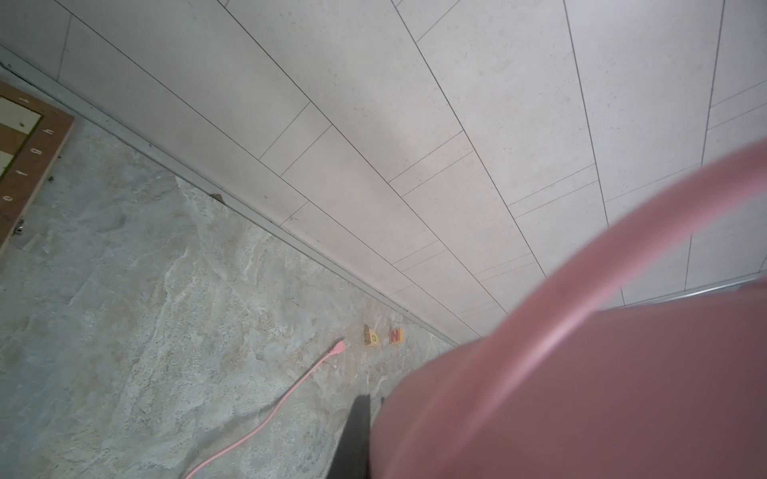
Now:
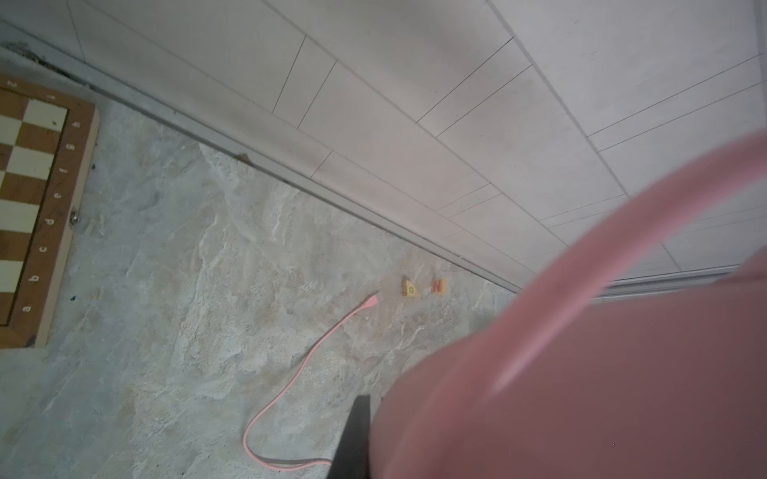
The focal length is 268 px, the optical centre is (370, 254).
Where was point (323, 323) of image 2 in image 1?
[293, 371]
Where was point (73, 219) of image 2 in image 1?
[18, 229]
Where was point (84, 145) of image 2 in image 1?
[52, 153]
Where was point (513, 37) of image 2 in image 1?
[463, 130]
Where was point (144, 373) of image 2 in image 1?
[74, 434]
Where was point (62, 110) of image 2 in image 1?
[35, 115]
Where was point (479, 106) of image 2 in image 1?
[437, 175]
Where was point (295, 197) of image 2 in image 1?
[267, 240]
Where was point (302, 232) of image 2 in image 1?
[272, 274]
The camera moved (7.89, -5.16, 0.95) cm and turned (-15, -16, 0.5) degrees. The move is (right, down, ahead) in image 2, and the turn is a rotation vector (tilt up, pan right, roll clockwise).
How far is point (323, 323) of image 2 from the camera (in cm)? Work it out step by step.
Match in image 1: (293, 371)
Lens distortion: small, but non-square pixels can throw off triangulation
Depth ≈ 42.6 cm
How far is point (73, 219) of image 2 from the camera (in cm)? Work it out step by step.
Match in image 1: (18, 229)
Lens distortion: small
Without the rotation = (18, 229) rotated by (15, 16, -0.5) degrees = (159, 173)
Shift in x = 159 − 73 = 86 px
Pixels from centre = 159 − 370 = -211 px
Depth = (focal length × move right − pixels from centre × move ahead) ÷ shift = (268 × 7.89 − (-211) × 0.95) ÷ 86 = (2114.52 − (-200.45)) ÷ 86 = 2314.97 ÷ 86 = 26.9 cm
